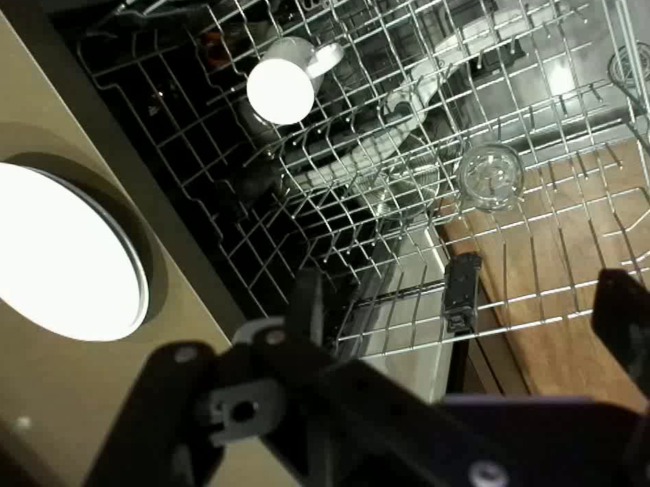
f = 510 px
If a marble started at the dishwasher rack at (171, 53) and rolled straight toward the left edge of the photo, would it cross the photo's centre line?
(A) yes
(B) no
B
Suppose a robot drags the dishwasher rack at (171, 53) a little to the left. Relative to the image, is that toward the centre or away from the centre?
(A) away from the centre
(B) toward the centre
A
